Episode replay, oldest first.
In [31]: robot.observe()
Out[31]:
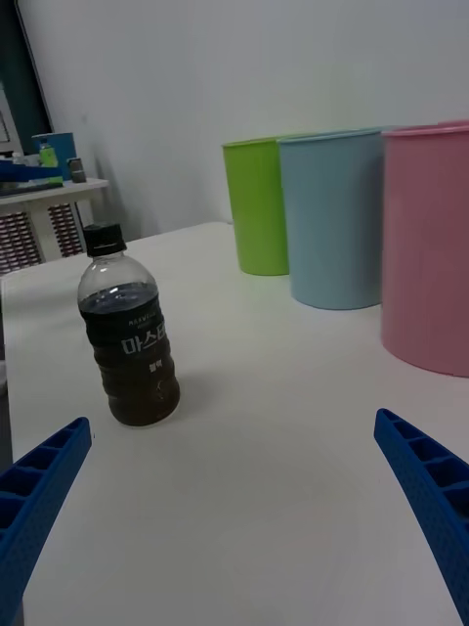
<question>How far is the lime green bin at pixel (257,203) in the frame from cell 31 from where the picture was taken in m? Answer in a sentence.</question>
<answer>The lime green bin at pixel (257,203) in the frame from cell 31 is at a depth of 0.628 m.</answer>
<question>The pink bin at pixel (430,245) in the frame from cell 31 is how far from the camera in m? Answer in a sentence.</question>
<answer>The pink bin at pixel (430,245) in the frame from cell 31 sits 0.333 m from the camera.</answer>
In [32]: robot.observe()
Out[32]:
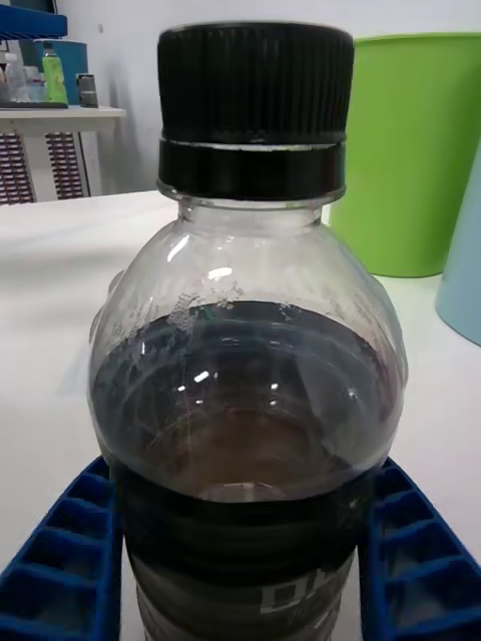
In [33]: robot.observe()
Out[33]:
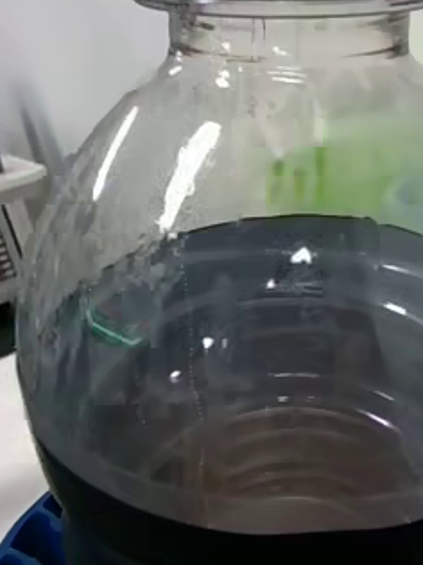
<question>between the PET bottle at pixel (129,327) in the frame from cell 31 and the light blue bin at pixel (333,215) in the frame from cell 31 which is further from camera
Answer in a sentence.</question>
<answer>Of the two, the PET bottle at pixel (129,327) in the frame from cell 31 and the light blue bin at pixel (333,215) in the frame from cell 31, the farther is the light blue bin.</answer>
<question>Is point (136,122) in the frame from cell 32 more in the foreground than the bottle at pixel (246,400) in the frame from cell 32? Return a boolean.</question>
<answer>false</answer>
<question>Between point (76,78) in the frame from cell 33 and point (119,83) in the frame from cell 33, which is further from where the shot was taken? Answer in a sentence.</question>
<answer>Of point (119,83) in the frame from cell 33 and point (76,78) in the frame from cell 33, the one farther from the camera is point (76,78) in the frame from cell 33.</answer>
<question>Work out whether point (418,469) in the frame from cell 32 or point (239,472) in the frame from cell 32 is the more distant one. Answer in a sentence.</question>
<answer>Between point (418,469) in the frame from cell 32 and point (239,472) in the frame from cell 32, the object deeper in the scene is point (418,469) in the frame from cell 32.</answer>
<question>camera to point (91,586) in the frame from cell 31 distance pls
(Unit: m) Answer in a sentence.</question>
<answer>Point (91,586) in the frame from cell 31 has a depth from the camera of 0.229 m.</answer>
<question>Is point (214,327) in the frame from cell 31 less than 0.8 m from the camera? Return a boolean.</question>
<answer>true</answer>
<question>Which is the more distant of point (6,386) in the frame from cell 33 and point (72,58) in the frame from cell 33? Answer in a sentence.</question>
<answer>Measured from the camera, the farther of point (6,386) in the frame from cell 33 and point (72,58) in the frame from cell 33 is point (72,58) in the frame from cell 33.</answer>
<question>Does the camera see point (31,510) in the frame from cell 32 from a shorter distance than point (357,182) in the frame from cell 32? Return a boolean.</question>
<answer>true</answer>
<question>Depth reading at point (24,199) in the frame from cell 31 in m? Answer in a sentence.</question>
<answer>The range from the camera to point (24,199) in the frame from cell 31 is 1.483 m.</answer>
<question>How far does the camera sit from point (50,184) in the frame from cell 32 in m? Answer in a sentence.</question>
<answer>From where the picture was taken, point (50,184) in the frame from cell 32 is about 1.363 m away.</answer>
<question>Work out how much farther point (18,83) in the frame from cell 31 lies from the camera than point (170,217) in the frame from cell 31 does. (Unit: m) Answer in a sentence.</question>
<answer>Point (18,83) in the frame from cell 31 sits deeper in the scene than point (170,217) in the frame from cell 31, by 1.513 m.</answer>
